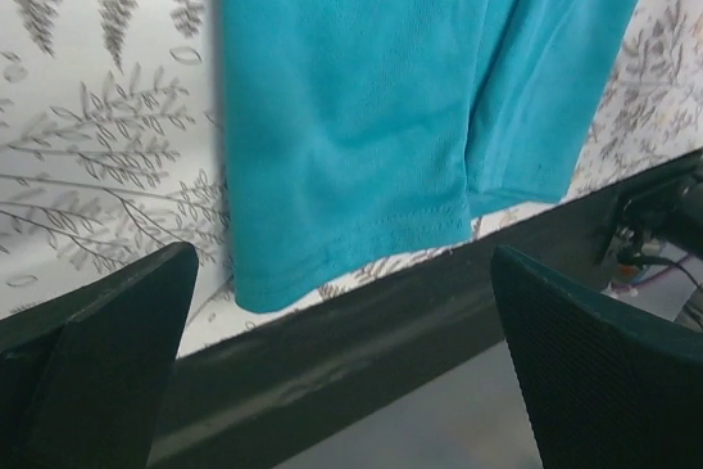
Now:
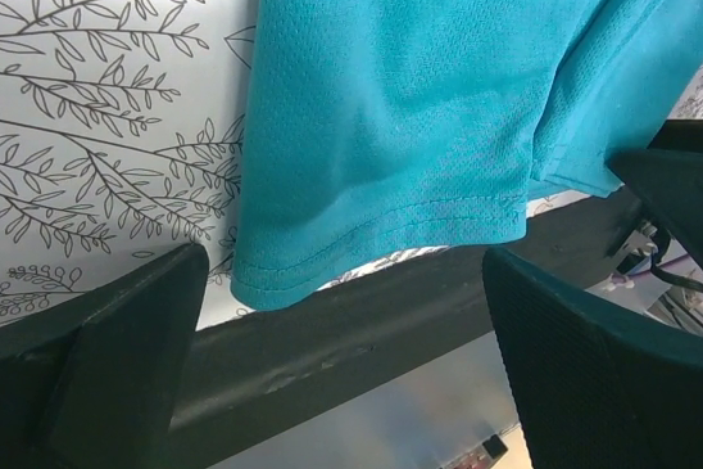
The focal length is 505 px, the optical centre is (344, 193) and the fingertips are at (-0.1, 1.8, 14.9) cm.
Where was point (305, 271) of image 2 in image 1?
[291, 278]
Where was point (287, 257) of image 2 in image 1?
[274, 267]
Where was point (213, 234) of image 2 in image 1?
[217, 257]
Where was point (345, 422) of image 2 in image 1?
[372, 442]
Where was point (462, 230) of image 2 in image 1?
[417, 239]
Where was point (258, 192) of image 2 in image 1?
[241, 217]
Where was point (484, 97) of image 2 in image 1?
[413, 132]
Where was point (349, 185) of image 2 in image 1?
[315, 209]
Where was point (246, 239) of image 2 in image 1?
[240, 256]
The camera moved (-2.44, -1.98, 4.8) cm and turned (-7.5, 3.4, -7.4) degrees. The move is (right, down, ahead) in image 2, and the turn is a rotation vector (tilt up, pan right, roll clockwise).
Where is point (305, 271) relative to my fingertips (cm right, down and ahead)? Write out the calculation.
In image 1: (291, 278)
Lens distortion: small
With the camera's turn undone = (291, 278) rotated by (7.5, -3.4, 7.4) degrees = (255, 202)
Shift in y = 202 - 271 = -69 px
Pixels from centre = 202 - 193 = 9 px
Depth = (focal length * move down - pixels from centre * move ahead) / shift = (505 * (-1.98) - 9 * 4.8) / (-69) = (-999.9 - 43.2) / (-69) = -1043.1 / (-69) = 15.1 cm
Right of the camera = (x - centre x) * depth / focal length = (305 - 344) * 15.1 / 505 = -1.2 cm
Down from the camera = (y - centre y) * depth / focal length = (271 - 193) * 15.1 / 505 = 2.3 cm
From the fingertips = (right, down, depth) - fingertips = (-1.2, 2.3, 15.1) - (-0.1, 1.8, 14.9) = (-1.1, 0.5, 0.2) cm
Between the fingers? yes
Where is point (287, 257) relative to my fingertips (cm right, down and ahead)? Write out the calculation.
In image 1: (274, 267)
Lens distortion: small
With the camera's turn undone = (274, 267) rotated by (7.5, -3.4, 7.4) degrees = (239, 189)
Shift in y = 189 - 257 = -68 px
Pixels from centre = 189 - 193 = -4 px
Depth = (focal length * move down - pixels from centre * move ahead) / shift = (505 * (-1.98) - (-4) * 4.8) / (-68) = (-999.9 - (-19.2)) / (-68) = -980.7 / (-68) = 14.4 cm
Right of the camera = (x - centre x) * depth / focal length = (287 - 344) * 14.4 / 505 = -1.6 cm
Down from the camera = (y - centre y) * depth / focal length = (257 - 193) * 14.4 / 505 = 1.8 cm
From the fingertips = (right, down, depth) - fingertips = (-1.6, 1.8, 14.4) - (-0.1, 1.8, 14.9) = (-1.5, 0.0, -0.5) cm
Between the fingers? yes
